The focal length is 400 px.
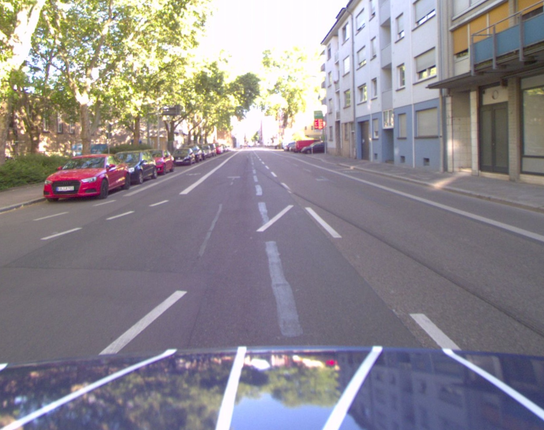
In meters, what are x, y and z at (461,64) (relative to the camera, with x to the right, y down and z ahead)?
(7.70, -6.17, 16.12)

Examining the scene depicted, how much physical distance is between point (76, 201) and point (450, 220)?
428 inches

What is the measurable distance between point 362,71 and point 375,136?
5.43 metres

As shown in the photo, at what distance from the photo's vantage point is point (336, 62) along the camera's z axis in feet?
126

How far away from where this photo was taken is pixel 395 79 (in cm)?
2299

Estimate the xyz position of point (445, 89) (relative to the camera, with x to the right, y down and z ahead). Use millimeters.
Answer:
(7116, -5243, 16422)

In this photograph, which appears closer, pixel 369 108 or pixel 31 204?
pixel 31 204

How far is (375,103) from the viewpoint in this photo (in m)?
27.1

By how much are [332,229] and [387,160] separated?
1997cm

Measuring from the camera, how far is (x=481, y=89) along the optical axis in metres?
14.9

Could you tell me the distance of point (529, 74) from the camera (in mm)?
12142

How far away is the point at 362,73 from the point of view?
2946cm

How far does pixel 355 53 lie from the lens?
3095 cm

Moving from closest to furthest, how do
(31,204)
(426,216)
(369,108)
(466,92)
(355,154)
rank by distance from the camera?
(426,216) < (31,204) < (466,92) < (369,108) < (355,154)

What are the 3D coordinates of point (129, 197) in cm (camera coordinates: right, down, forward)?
(-487, -63, 1329)

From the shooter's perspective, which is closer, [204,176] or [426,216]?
[426,216]

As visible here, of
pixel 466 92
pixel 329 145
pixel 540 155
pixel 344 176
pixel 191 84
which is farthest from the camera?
pixel 329 145

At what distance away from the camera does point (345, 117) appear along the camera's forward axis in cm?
3560

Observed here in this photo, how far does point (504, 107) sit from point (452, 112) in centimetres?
327

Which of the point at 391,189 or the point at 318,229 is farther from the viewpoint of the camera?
the point at 391,189

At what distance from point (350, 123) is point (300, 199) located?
24.4 metres

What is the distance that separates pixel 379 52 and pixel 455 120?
35.1 ft

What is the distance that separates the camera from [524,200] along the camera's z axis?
35.4ft
